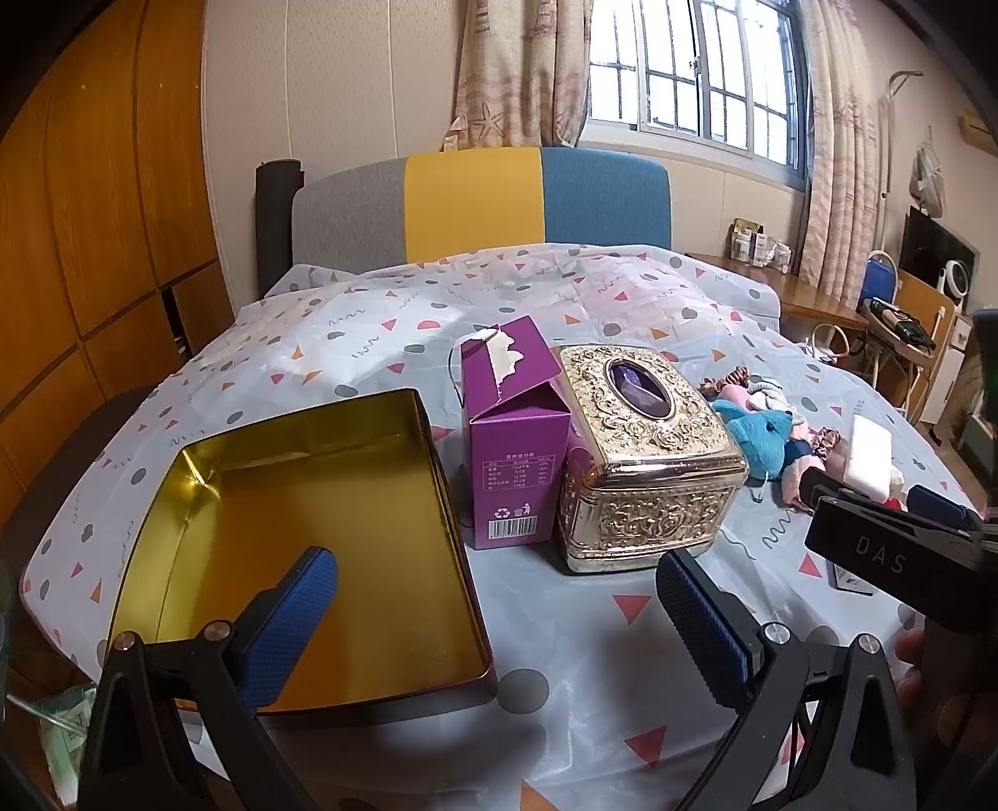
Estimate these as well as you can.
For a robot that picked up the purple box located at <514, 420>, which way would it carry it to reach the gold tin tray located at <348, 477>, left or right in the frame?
Left

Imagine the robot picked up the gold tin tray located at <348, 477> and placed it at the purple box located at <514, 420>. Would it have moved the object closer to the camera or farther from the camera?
Closer

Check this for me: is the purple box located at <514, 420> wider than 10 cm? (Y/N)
N

